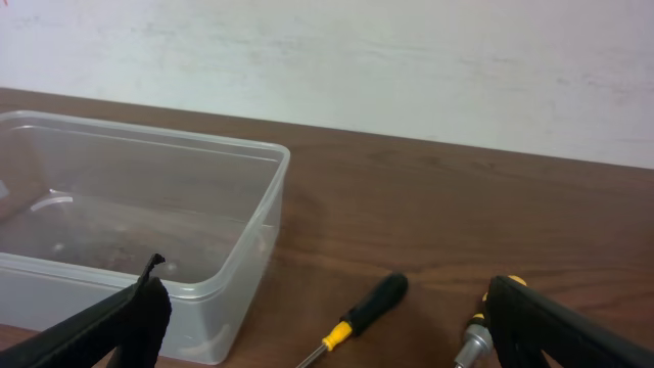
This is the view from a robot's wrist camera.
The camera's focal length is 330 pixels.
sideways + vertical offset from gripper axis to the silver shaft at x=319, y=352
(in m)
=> Left 0.004 m, down 0.150 m.
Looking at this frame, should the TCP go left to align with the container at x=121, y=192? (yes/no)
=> Yes.
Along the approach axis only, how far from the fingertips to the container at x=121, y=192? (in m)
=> Roughly 0.258 m.
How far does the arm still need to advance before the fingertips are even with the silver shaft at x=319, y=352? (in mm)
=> Roughly 103 mm.
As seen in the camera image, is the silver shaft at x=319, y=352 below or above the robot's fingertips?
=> Below.
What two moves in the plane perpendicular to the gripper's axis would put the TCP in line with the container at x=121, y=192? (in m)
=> Left 0.229 m, down 0.092 m.
